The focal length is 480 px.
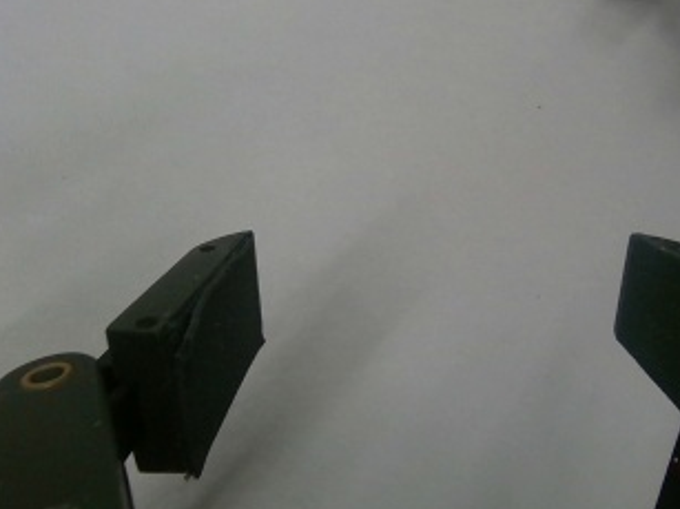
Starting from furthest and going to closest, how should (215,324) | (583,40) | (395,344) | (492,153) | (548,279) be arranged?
(583,40)
(492,153)
(548,279)
(395,344)
(215,324)

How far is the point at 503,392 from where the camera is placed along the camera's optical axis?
0.510 ft

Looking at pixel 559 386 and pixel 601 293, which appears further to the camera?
pixel 601 293

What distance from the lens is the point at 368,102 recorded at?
0.642 ft

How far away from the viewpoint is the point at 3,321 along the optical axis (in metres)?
0.137

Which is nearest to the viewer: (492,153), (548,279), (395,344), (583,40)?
(395,344)

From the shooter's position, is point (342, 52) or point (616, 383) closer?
point (616, 383)

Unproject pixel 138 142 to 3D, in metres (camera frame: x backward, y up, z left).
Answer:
(-0.167, 0.037, 0.066)

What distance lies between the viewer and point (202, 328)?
0.078m

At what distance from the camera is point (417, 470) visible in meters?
0.140

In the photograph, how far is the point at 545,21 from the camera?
0.247m

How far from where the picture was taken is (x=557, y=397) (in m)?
0.158

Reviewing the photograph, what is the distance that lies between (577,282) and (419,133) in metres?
0.086

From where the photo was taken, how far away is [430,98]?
0.671 ft

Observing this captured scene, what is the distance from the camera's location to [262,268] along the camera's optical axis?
0.157 meters

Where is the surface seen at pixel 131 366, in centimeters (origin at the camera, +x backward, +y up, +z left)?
(-7.1, -1.6, 2.9)

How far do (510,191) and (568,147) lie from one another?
46 mm

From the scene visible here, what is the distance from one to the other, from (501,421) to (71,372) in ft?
0.414

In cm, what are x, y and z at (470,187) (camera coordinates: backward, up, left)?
(-18.8, 2.7, -5.2)

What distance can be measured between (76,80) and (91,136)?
24 millimetres

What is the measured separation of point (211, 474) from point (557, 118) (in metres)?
0.203

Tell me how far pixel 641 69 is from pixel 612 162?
7.9 cm

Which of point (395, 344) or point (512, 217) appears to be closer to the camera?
point (395, 344)
